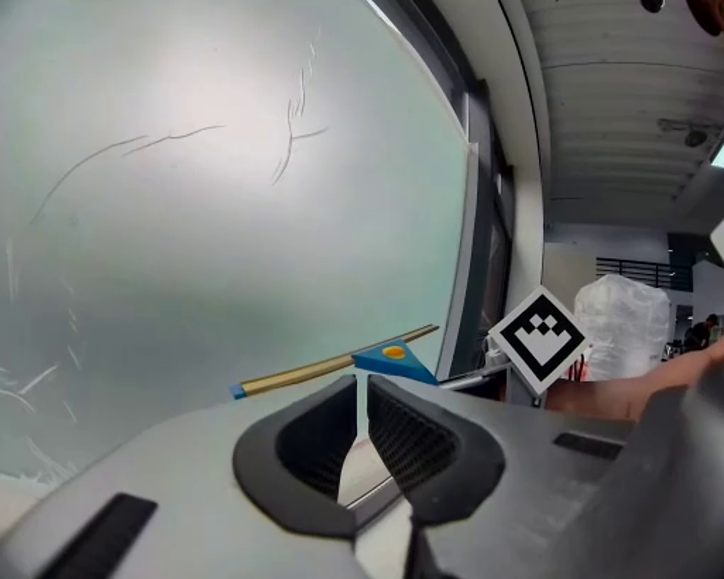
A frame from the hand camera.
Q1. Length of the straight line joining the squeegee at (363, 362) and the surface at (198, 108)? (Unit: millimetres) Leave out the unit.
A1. 388

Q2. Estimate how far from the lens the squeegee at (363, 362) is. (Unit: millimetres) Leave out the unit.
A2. 233

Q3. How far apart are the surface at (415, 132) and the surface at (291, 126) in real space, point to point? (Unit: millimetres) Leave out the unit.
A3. 424

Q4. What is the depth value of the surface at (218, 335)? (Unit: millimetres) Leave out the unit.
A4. 258

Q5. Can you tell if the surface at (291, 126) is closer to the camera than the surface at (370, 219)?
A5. Yes.

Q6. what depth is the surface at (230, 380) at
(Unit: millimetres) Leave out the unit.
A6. 277

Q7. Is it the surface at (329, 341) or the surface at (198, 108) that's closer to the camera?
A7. surface at (198, 108)

